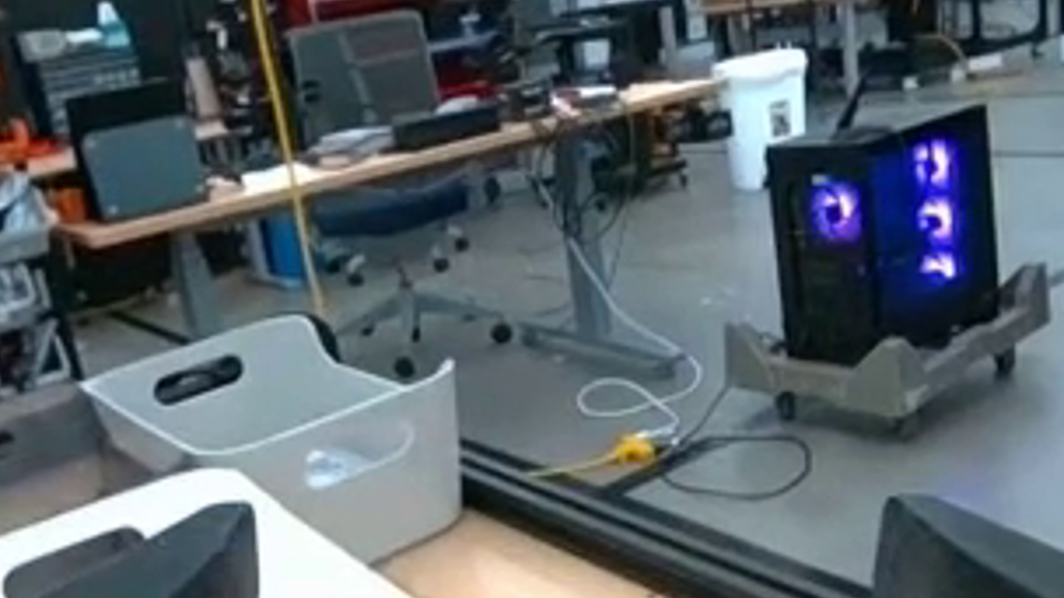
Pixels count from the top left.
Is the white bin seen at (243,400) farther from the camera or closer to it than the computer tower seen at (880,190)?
closer
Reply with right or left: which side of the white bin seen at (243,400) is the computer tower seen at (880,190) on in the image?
right
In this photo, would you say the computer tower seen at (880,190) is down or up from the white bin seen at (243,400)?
up
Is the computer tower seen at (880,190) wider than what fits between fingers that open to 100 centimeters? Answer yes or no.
No.
